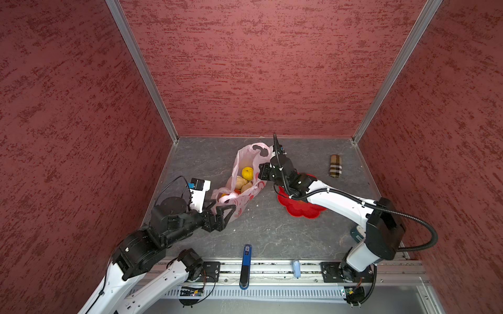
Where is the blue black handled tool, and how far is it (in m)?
(248, 248), 0.781 m
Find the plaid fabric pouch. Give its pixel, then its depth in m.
(336, 167), 1.056 m
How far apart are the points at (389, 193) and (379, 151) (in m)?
0.23
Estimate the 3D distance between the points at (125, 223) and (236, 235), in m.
0.48
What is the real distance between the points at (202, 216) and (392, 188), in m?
0.94
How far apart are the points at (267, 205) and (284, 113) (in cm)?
53.9
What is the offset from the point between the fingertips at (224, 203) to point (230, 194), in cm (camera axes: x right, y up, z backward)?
2.6, 3.6, 3.9
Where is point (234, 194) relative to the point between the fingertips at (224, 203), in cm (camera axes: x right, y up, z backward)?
3.6, 3.7, 3.5
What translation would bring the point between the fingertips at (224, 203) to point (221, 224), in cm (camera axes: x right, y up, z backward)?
0.8, -3.4, 9.8
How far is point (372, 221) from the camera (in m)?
0.44
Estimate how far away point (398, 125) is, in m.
0.92
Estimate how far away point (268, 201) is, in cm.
95.4
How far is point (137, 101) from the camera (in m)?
0.89
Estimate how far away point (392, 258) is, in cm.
45.5
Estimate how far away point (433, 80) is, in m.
0.73
